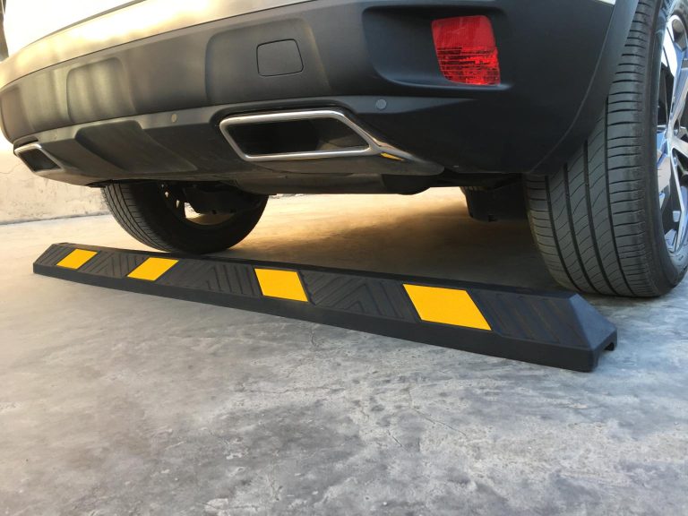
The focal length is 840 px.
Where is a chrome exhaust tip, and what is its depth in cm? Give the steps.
Pixel: (309, 140)
Edges: (221, 131), (418, 159)
Span in pixels = sqrt((418 - 221)^2 + (159 - 131)^2) = 199 px
Actual span ≈ 37.8 cm
Distance = focal length * actual span / span in pixels = 840 * 37.8 / 199 = 159.6 cm
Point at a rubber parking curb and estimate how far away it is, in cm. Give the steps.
Pixel: (360, 302)
Edges: (42, 257), (615, 338)
Span in pixels = sqrt((615 - 42)^2 + (338 - 257)^2) = 579 px
Actual span ≈ 119.5 cm
Distance = focal length * actual span / span in pixels = 840 * 119.5 / 579 = 173.4 cm
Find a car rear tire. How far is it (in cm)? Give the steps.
Pixel: (176, 218)
Edges: (107, 203), (250, 230)
Span in pixels = sqrt((250 - 107)^2 + (230 - 203)^2) = 146 px
Actual span ≈ 44.2 cm
Distance = focal length * actual span / span in pixels = 840 * 44.2 / 146 = 254.3 cm
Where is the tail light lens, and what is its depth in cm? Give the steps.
Pixel: (467, 50)
Edges: (444, 18), (491, 84)
Span in pixels = sqrt((491 - 444)^2 + (84 - 18)^2) = 81 px
Actual span ≈ 13.8 cm
Distance = focal length * actual span / span in pixels = 840 * 13.8 / 81 = 143.1 cm
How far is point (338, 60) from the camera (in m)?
1.419
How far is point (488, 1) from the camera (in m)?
1.378
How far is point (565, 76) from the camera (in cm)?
147.7
